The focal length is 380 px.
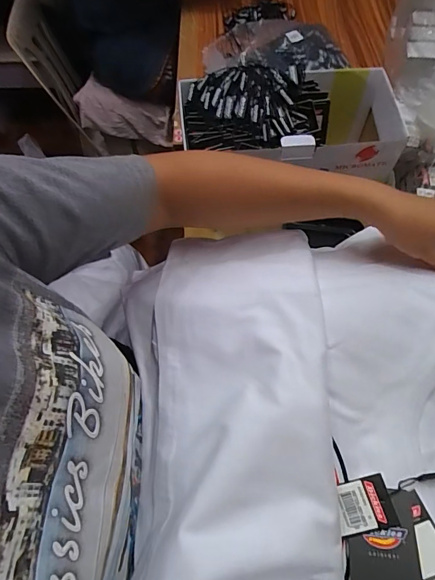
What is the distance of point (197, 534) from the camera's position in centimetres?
27.0

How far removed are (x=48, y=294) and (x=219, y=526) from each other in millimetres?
203

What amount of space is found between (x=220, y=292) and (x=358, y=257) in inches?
5.72

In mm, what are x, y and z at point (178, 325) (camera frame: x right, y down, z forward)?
(-37, 34, 367)

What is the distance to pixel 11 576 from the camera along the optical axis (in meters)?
0.195

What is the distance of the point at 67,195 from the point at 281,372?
0.698 feet

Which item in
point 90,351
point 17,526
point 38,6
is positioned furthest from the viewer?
point 38,6

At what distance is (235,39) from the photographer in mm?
727

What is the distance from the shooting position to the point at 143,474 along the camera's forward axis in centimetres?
35.5

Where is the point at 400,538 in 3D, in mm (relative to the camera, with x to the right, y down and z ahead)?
(140, 189, 291)

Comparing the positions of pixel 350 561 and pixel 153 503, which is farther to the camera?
pixel 153 503

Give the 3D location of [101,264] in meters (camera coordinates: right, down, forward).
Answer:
(-0.310, -0.069, 1.022)

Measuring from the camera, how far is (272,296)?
13.59 inches

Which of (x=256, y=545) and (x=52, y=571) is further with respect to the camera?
(x=256, y=545)

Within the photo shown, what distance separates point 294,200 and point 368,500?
25.6cm

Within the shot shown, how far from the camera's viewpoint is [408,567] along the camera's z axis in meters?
0.282

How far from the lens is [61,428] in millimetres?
227

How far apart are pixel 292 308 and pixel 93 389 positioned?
179mm

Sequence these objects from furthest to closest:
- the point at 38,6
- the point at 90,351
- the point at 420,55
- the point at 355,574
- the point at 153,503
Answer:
the point at 38,6, the point at 420,55, the point at 153,503, the point at 355,574, the point at 90,351

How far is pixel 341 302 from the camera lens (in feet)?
1.140

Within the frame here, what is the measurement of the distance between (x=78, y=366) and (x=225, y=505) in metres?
0.149

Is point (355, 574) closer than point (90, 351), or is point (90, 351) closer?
point (90, 351)

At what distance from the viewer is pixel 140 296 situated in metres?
0.415
